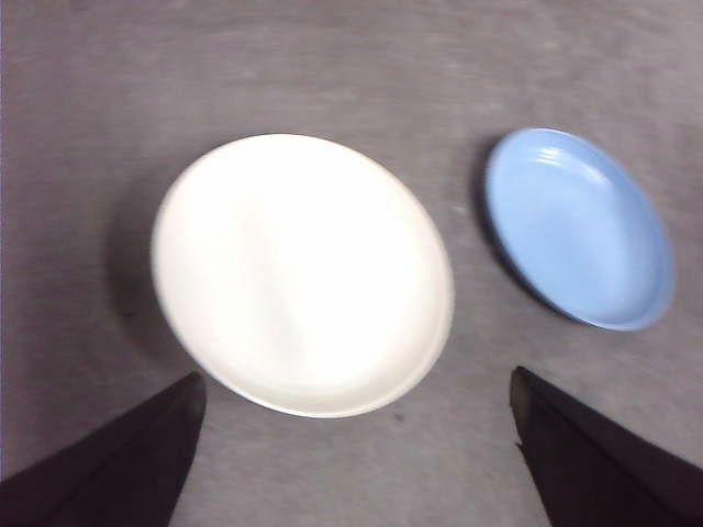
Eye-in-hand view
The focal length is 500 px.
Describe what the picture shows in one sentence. A large white plate and a smaller blue plate rest on a mottled grey surface, with two dark gripper fingers at the bottom of the view.
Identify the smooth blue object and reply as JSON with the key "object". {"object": "plate"}
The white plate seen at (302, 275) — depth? 357 millimetres
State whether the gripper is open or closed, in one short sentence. The gripper is open.
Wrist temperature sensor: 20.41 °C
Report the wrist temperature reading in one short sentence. The wrist temperature is 20.41 °C.
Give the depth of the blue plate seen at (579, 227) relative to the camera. 481 millimetres
